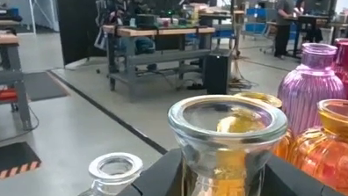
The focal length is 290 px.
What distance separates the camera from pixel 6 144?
2.380 meters

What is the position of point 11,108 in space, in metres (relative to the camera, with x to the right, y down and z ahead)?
(-1.667, 0.113, 3.063)

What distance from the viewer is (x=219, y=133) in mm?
78

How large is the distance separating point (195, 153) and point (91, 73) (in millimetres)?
4662

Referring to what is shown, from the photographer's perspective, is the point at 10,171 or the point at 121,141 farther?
the point at 121,141

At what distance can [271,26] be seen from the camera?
5.727 metres

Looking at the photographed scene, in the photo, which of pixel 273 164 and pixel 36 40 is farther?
pixel 36 40

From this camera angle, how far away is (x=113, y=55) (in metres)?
3.606

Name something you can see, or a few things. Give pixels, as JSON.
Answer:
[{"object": "clear vase", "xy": [223, 183]}]

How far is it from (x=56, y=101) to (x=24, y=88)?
76.4 cm

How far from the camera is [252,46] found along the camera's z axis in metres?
6.038

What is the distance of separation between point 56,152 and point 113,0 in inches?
80.90

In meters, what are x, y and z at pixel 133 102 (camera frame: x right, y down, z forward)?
(-0.470, 0.055, 3.387)

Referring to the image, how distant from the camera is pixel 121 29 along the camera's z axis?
3.236 meters

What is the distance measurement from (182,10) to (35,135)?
2.162 m

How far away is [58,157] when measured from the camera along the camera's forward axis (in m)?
2.224

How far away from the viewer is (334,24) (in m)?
4.712

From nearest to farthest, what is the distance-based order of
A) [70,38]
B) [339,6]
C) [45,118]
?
[45,118] < [70,38] < [339,6]
